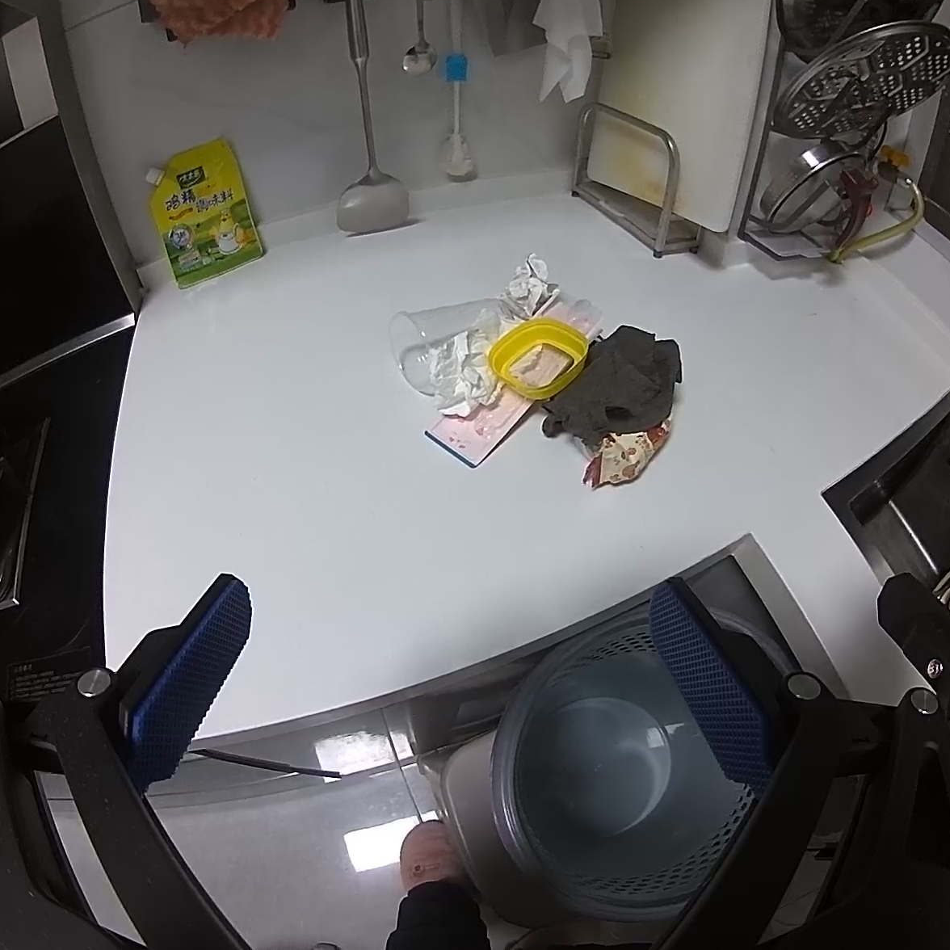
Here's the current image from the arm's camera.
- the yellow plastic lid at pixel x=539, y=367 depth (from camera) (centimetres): 40.0
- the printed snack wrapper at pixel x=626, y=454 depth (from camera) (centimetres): 33.7
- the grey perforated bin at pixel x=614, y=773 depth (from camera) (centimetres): 47.8
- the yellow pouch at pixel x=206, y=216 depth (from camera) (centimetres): 53.0
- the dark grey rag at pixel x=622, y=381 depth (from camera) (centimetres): 34.3
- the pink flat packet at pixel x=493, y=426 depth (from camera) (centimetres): 38.4
